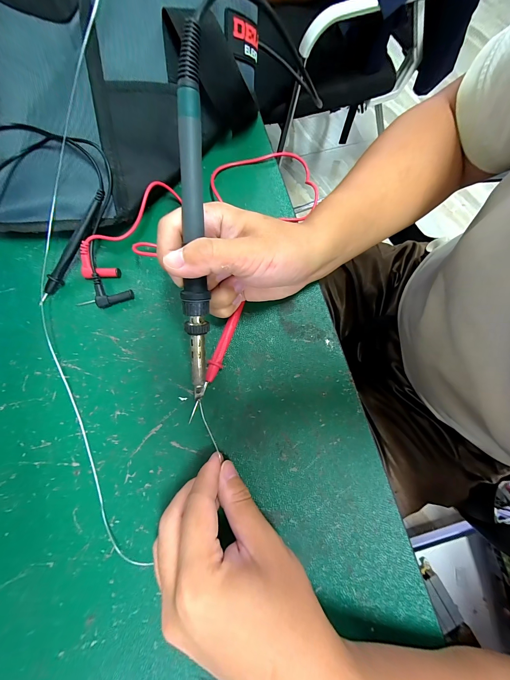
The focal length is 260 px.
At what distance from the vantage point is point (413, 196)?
0.817 feet

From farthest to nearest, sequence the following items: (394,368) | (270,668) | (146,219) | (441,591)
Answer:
(441,591)
(394,368)
(146,219)
(270,668)

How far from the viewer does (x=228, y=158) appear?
0.294m

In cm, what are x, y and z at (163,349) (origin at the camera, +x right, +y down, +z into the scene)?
(-8.7, 0.9, 24.7)

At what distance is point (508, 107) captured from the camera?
0.663 feet

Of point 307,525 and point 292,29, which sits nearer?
point 307,525

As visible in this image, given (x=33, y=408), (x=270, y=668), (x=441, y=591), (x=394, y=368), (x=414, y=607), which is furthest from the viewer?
(x=441, y=591)

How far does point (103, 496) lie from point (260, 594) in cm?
15.4

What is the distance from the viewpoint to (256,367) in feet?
0.793

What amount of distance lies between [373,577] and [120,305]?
1.049 feet

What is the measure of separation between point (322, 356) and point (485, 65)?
10.74 inches

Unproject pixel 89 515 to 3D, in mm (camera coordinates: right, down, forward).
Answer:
(-137, 146, 215)

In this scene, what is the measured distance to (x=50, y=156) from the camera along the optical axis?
256mm

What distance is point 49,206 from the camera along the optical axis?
25.6 centimetres

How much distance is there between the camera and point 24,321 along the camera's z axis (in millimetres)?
255

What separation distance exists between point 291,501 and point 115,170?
336 mm

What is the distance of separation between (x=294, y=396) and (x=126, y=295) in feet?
0.615

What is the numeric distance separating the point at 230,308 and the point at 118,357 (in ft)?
0.388

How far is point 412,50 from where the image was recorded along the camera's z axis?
0.731 metres

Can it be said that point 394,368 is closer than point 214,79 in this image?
No

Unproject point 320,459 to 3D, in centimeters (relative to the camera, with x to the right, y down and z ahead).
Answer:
(5.7, 10.2, 22.3)

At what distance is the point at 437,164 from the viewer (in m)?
0.240

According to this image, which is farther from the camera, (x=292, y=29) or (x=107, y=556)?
(x=292, y=29)
